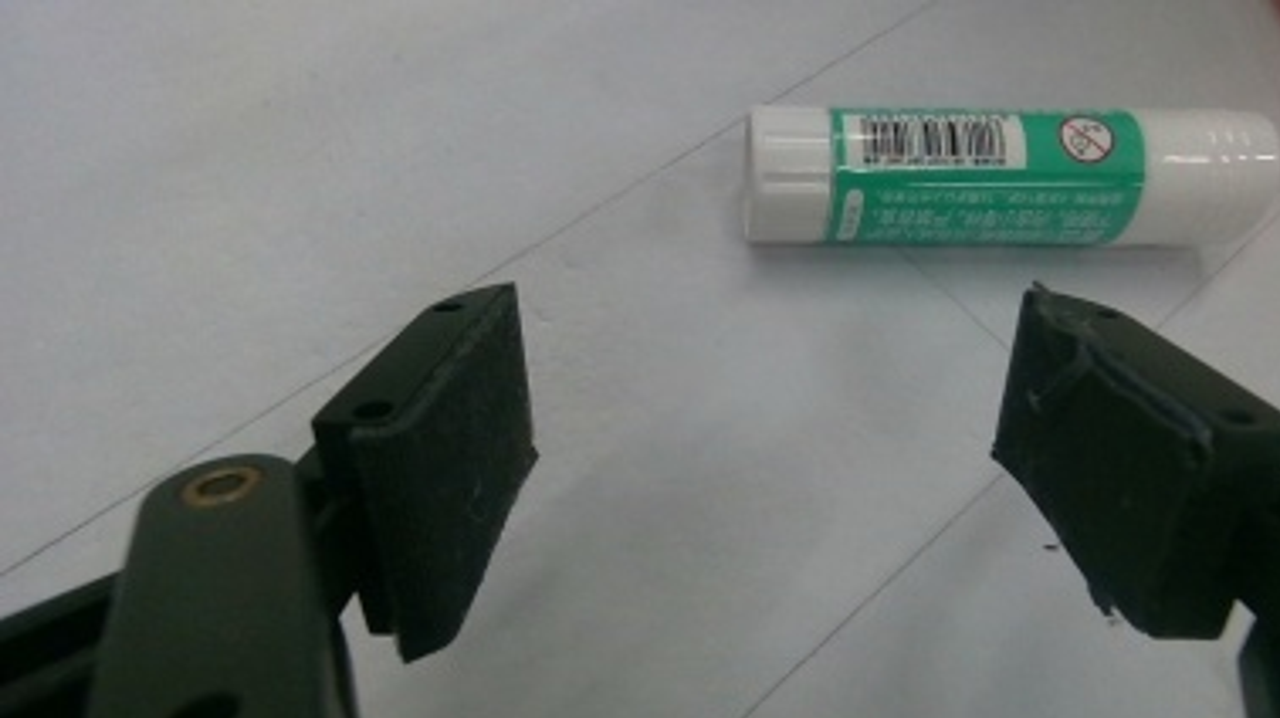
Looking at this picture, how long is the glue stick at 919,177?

9.6 cm.

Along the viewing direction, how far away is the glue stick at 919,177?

It's 13.0 cm away.

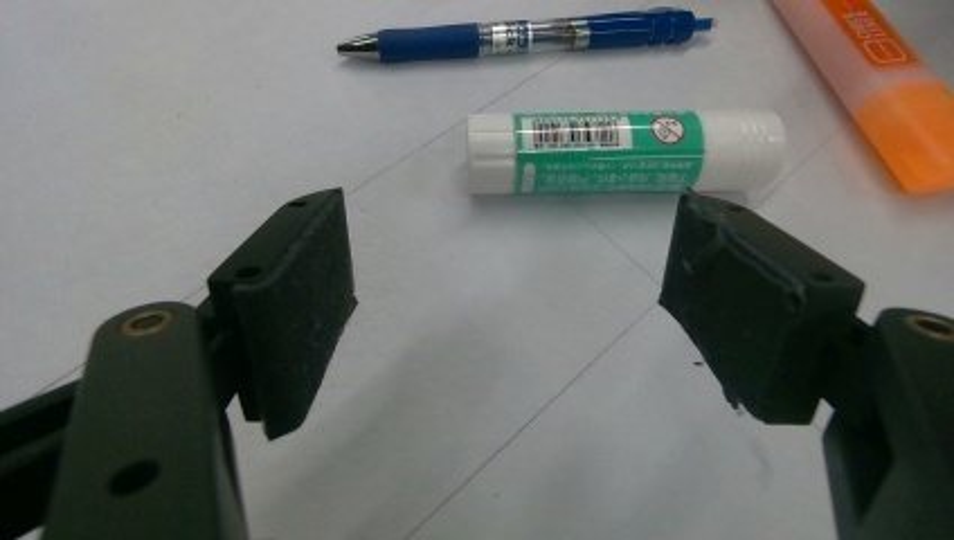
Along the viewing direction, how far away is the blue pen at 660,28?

It's 19.0 cm away.

